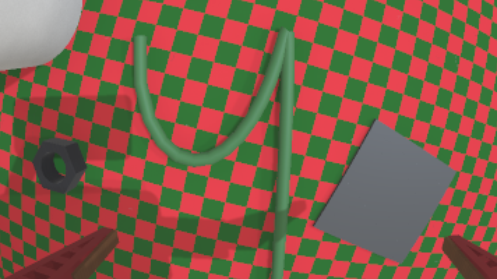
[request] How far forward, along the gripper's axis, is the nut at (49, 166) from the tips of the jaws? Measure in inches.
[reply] 1.9 inches.
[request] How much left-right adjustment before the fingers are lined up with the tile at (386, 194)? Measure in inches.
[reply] 2.3 inches to the right.
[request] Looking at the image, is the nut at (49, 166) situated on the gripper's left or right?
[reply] Left.
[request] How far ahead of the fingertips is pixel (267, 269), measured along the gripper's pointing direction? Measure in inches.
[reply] 2.5 inches.
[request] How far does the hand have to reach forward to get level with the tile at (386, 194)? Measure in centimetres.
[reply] 7.4 centimetres.
